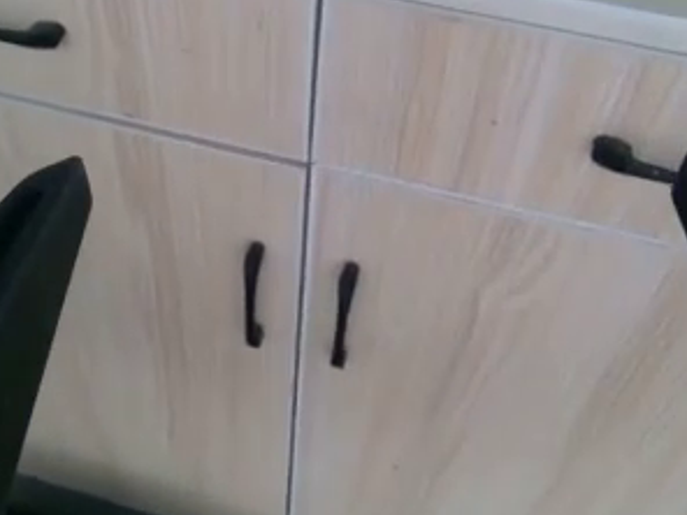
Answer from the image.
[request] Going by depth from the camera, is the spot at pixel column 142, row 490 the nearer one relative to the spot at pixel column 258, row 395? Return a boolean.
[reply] false
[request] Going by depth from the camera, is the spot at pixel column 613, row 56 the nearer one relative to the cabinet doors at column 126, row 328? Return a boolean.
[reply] true
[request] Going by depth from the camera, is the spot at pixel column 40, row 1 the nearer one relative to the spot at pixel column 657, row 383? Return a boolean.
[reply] true
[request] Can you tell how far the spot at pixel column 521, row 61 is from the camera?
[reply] Its depth is about 39.2 centimetres.
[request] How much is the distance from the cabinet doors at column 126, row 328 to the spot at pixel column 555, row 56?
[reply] Somewhere around 47.7 centimetres.
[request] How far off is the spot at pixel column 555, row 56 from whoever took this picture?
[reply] Maybe 38.6 centimetres.
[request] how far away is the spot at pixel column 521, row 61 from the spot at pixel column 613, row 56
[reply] That's roughly 4.6 centimetres.
